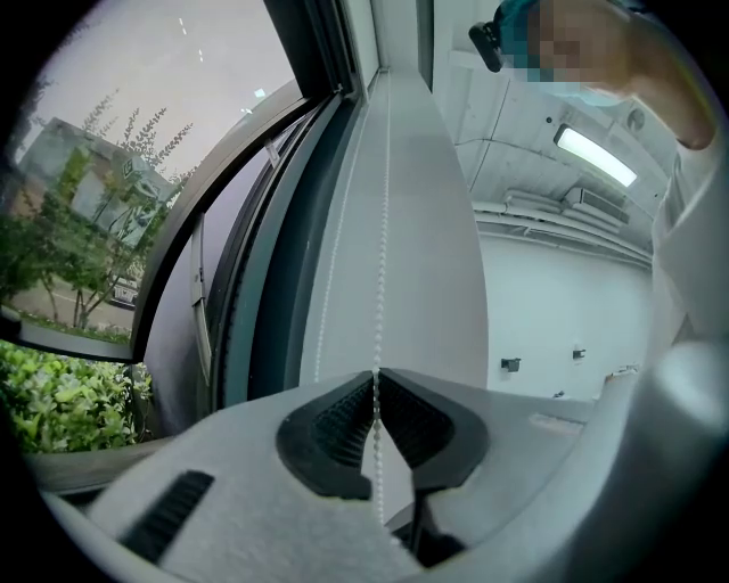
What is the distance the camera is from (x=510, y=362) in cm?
130.9

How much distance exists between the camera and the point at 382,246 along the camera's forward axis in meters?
0.23

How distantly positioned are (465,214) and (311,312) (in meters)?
0.26

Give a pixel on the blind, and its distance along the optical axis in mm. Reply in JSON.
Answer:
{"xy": [382, 252], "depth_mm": 227}

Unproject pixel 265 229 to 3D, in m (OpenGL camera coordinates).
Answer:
(-0.119, 0.071, -0.177)

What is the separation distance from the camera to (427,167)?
25.9 centimetres

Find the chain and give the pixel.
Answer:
[379, 287]

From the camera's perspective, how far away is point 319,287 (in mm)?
227

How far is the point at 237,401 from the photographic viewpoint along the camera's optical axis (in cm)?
13.6

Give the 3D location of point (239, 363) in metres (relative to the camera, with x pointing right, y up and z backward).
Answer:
(-0.133, -0.077, -0.146)

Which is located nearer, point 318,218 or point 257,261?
point 257,261

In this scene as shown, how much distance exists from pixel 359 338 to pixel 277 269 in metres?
0.14

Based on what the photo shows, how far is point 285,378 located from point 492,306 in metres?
1.98

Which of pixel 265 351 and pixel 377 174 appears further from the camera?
pixel 377 174

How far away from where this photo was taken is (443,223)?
8.82 inches

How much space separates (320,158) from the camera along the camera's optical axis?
257 mm

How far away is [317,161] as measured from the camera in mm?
257

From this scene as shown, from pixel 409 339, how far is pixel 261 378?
0.589 feet

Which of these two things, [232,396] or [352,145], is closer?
[232,396]
